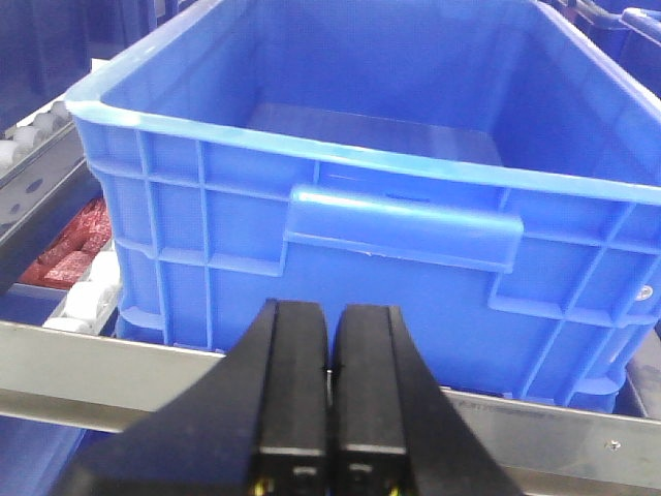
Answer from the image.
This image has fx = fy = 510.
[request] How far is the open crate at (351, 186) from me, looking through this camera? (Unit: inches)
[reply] Approx. 9.2 inches
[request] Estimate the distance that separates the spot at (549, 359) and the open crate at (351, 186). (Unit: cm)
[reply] Approx. 16.2 centimeters
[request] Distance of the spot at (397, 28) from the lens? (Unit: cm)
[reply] Approx. 57.6 centimeters
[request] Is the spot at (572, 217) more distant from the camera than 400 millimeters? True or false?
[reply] False
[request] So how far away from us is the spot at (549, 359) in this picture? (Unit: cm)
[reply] Approx. 29.5 centimeters
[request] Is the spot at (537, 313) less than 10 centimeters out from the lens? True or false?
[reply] False
